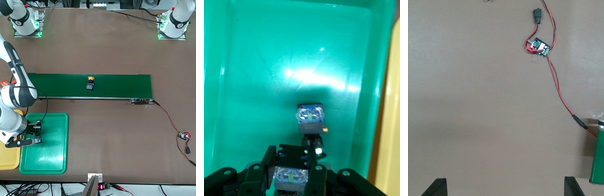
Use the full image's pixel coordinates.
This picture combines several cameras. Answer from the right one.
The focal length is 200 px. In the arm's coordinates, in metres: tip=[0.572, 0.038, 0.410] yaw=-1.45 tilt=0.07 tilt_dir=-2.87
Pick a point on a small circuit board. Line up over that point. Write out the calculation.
Small circuit board: at (538, 46)
Spot straight below the gripper: (514, 105)
Error right in the image: about 0.070 m
Error up in the image: about 0.163 m
Image right, in the arm's axes = (cos(yaw), sin(yaw)) = (cos(-1.45), sin(-1.45)) = (0.121, -0.993)
Image up, in the arm's axes = (-sin(yaw), cos(yaw)) = (0.993, 0.121)
Move = error right * image right + error up * image up = 0.070 * (0.121, -0.993) + 0.163 * (0.993, 0.121) = (0.170, -0.050) m
New position = tip + move = (0.572, 0.038) + (0.170, -0.050) = (0.742, -0.012) m
Distance to move = sqrt(0.170^2 + (-0.050)^2) = 0.177 m
Lined up to begin with (within 0.02 m)? 0.177 >= 0.02, so no
